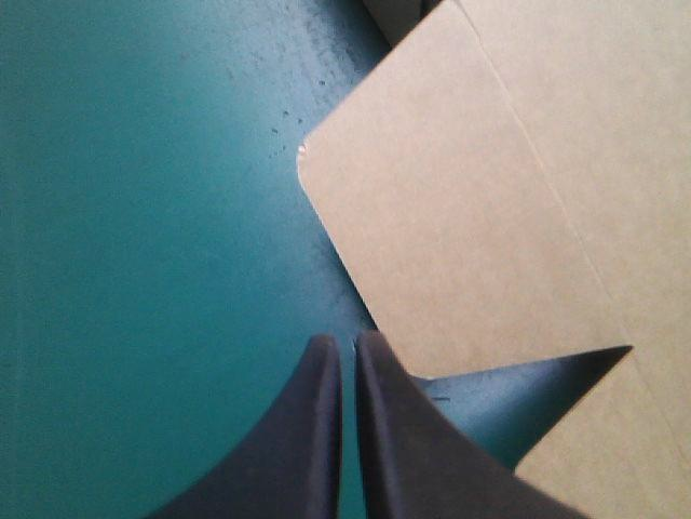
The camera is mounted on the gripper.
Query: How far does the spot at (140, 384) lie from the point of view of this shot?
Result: 0.283 meters
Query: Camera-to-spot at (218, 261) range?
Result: 0.295 meters
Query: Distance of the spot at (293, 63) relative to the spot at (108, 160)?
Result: 0.122 meters
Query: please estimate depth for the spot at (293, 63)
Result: 0.319 meters
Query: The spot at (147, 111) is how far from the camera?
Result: 0.318 meters
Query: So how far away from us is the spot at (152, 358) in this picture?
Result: 0.285 meters
